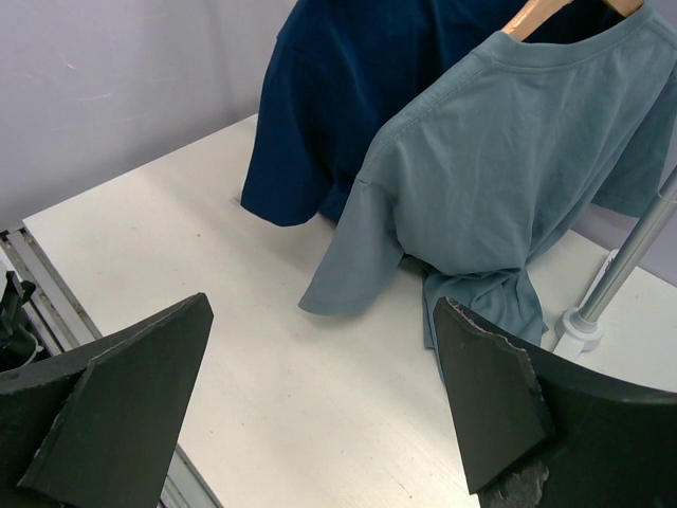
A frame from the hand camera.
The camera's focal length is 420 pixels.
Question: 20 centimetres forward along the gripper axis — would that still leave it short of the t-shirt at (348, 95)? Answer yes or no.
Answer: yes

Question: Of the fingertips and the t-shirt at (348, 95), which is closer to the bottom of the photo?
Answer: the fingertips

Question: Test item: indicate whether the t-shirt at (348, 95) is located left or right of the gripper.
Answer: right

